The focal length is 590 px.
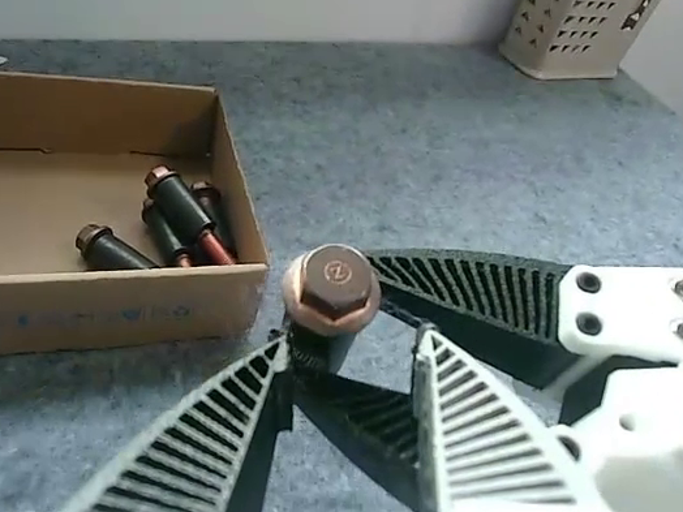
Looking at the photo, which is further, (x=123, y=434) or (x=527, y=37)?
(x=527, y=37)

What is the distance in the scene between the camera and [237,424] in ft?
0.327

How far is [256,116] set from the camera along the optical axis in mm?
434

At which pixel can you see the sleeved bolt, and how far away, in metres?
[331,288], 0.118 metres

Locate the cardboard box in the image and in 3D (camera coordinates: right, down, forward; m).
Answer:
[80,317], at (-0.111, 0.026, 0.248)

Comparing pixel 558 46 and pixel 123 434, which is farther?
pixel 558 46

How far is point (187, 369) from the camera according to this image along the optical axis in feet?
0.906

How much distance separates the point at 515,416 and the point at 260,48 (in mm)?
464

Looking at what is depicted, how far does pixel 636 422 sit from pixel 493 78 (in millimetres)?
517

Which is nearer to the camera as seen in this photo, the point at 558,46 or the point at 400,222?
the point at 400,222

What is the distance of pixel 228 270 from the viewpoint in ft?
0.846

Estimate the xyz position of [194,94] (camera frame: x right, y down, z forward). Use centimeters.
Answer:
(-8.7, -9.6, 35.1)

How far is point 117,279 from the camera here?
0.785ft

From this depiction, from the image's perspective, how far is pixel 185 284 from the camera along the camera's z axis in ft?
0.833

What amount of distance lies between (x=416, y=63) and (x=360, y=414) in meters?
0.489

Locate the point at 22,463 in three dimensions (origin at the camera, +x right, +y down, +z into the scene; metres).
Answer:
(-0.126, 0.082, 0.229)

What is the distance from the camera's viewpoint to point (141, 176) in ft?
1.167

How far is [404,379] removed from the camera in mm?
303

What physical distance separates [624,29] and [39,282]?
62.7cm
